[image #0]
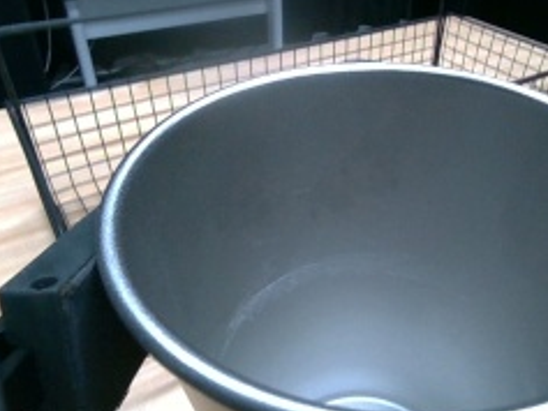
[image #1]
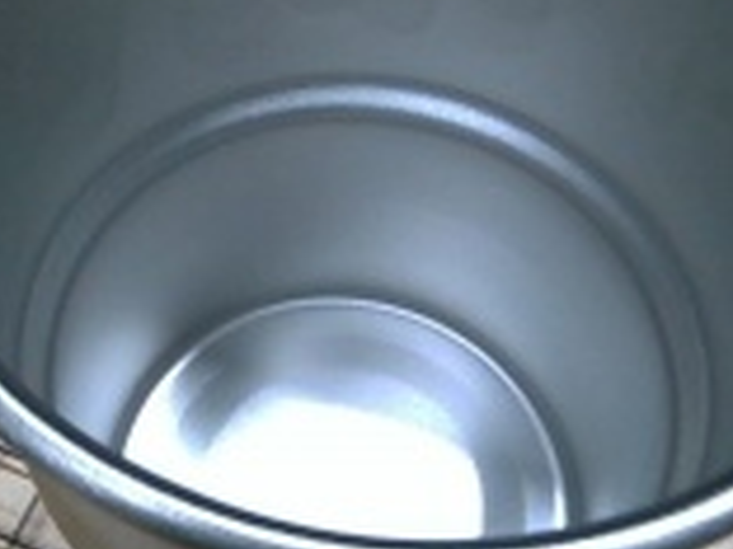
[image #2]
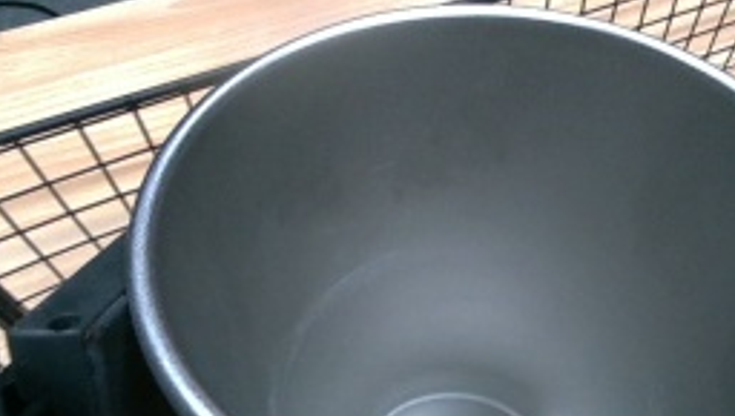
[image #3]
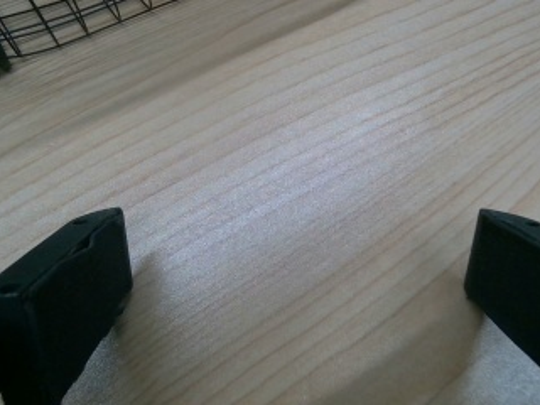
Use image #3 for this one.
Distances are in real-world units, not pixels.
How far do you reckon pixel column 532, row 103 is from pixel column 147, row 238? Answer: 13.7 cm
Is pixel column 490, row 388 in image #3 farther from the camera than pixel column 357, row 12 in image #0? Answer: nope
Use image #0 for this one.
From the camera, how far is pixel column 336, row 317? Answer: 13.5 cm
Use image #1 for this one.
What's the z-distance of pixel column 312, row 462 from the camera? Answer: 11.7 cm
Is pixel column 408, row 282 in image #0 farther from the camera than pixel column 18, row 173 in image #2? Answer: nope
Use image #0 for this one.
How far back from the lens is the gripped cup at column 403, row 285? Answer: 12.9 cm
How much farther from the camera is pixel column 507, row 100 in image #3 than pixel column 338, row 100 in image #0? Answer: 2.6 cm
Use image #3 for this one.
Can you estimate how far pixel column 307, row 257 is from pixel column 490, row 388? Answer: 5.3 cm
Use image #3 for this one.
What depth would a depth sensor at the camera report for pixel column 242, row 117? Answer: 12.4 cm
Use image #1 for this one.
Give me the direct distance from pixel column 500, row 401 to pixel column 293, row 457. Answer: 2.5 cm
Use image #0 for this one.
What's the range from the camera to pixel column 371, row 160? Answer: 11.4 cm
